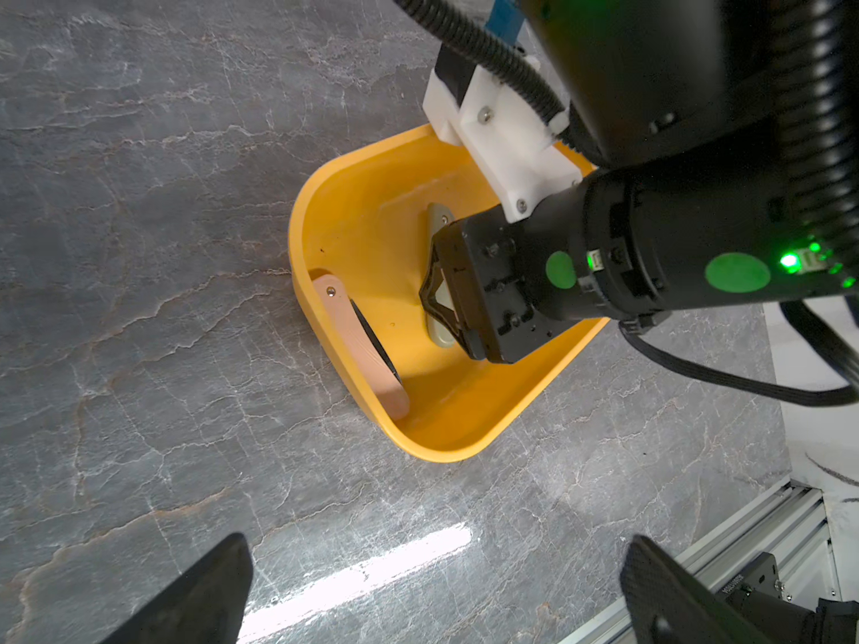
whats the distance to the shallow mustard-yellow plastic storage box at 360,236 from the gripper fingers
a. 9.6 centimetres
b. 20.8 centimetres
b.
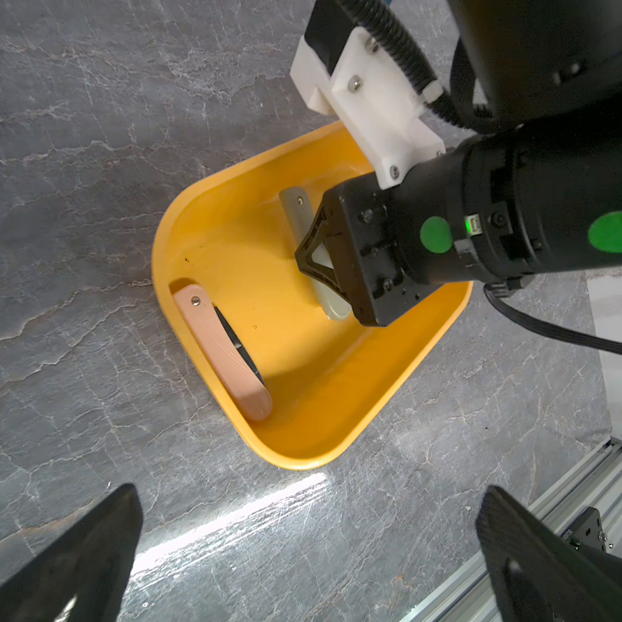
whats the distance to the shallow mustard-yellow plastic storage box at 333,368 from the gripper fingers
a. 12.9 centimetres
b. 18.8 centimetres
b.
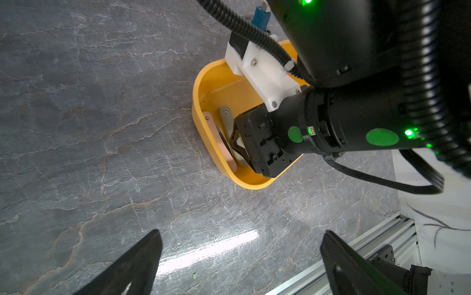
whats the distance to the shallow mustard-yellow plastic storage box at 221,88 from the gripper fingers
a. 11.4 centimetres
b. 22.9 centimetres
b.
